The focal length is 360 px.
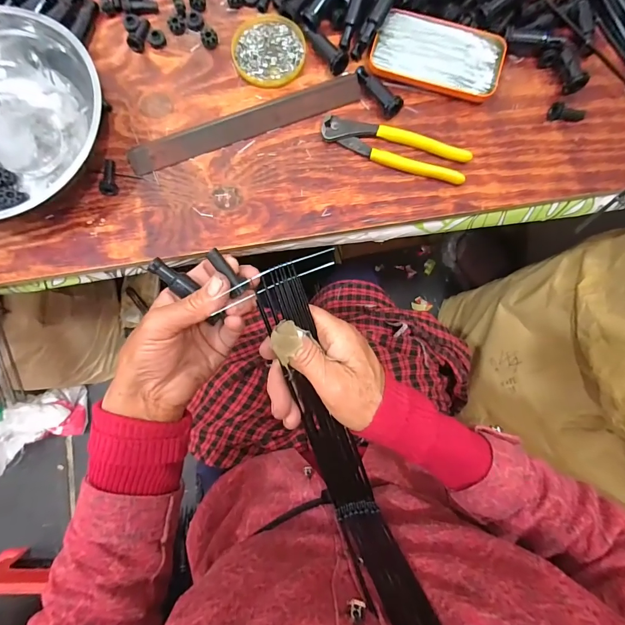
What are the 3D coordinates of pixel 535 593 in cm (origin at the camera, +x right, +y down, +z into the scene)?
(12.2, 15.3, 20.2)

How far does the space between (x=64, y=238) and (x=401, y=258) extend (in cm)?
95.9

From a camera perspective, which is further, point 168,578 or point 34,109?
point 34,109

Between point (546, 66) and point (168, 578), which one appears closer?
point (168, 578)

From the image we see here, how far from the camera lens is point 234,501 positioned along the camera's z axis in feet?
1.500

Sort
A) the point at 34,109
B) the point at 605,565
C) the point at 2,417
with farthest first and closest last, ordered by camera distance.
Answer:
the point at 2,417 → the point at 34,109 → the point at 605,565

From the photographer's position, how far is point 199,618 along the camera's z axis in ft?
0.697

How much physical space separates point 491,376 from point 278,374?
727 millimetres

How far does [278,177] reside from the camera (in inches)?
16.08

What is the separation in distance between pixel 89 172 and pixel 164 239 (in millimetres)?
120

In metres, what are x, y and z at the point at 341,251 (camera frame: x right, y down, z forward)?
(0.093, -0.196, 1.164)

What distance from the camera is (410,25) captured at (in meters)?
0.416

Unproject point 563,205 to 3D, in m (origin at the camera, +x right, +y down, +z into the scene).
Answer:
(0.299, -0.128, 0.434)

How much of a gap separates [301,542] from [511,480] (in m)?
0.171

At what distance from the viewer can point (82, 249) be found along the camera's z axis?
0.395 meters

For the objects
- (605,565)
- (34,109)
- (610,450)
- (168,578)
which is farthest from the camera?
(610,450)

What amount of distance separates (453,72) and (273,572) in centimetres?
51.4

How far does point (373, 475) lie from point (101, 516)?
0.863ft

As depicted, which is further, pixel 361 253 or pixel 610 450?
pixel 361 253

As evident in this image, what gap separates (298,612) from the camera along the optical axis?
204 mm

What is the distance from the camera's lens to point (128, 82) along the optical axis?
0.420m

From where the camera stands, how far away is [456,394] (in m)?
0.595

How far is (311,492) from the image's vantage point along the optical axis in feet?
1.295
